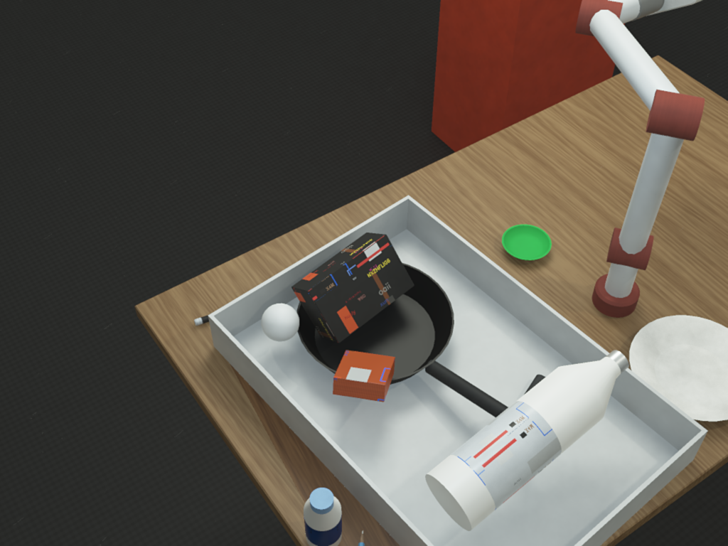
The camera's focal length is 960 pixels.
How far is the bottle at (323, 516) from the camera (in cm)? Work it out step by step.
True size ≈ 4.7 cm
Opposite edges: (303, 516), (341, 516)
Apparent size = 341 − 303 = 38 px
Distance from the camera = focal length × true size ÷ apparent size = 960 × 4.7 ÷ 38 = 118.7 cm
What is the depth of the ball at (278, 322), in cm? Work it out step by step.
True size ≈ 5.5 cm
Opposite edges: (266, 335), (293, 309)
Apparent size = √((293 − 266)² + (335 − 309)²) = 37 px
Distance from the camera = focal length × true size ÷ apparent size = 960 × 5.5 ÷ 37 = 142.7 cm
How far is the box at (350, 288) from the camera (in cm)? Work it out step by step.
True size ≈ 16.2 cm
Opposite edges: (310, 318), (397, 255)
Apparent size = √((397 − 310)² + (318 − 255)²) = 107 px
Distance from the camera = focal length × true size ÷ apparent size = 960 × 16.2 ÷ 107 = 145.3 cm
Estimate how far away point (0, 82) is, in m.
2.948
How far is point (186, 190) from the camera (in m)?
2.627
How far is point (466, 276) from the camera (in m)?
1.568
